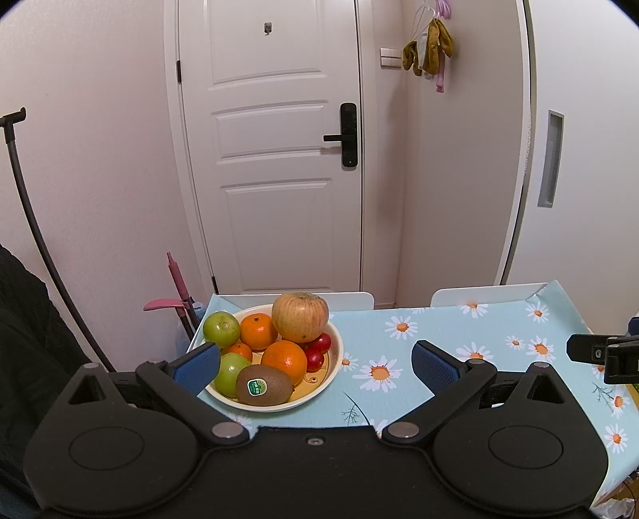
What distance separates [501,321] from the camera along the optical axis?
0.447 meters

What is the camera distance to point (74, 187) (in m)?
0.582

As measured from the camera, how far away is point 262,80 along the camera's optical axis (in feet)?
3.325

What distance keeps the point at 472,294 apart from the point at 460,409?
48.0cm

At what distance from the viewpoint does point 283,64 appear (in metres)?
0.978

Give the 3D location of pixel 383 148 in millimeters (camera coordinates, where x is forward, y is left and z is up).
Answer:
(1155, -286, 539)

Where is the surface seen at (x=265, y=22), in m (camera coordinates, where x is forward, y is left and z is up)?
(0.874, 0.206, 1.036)

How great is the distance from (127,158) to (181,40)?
62.7cm

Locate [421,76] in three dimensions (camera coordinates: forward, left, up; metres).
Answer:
(0.817, -0.366, 0.695)

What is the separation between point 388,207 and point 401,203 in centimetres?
6.5

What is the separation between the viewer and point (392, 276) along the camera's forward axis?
1.487 m

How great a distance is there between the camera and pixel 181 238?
1275 millimetres

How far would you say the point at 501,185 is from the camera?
49.5cm

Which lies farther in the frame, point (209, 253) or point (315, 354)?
point (209, 253)

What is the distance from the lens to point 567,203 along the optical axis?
1.484 feet

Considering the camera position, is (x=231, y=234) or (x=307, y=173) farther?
(x=231, y=234)

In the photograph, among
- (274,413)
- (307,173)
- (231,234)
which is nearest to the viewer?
(274,413)

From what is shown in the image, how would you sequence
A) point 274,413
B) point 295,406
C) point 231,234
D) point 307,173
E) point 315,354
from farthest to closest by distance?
1. point 231,234
2. point 307,173
3. point 315,354
4. point 274,413
5. point 295,406

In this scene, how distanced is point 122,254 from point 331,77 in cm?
102.7

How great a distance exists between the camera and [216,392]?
323 millimetres

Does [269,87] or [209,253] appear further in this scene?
[209,253]

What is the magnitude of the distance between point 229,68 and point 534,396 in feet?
4.437

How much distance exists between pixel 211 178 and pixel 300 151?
0.421 metres
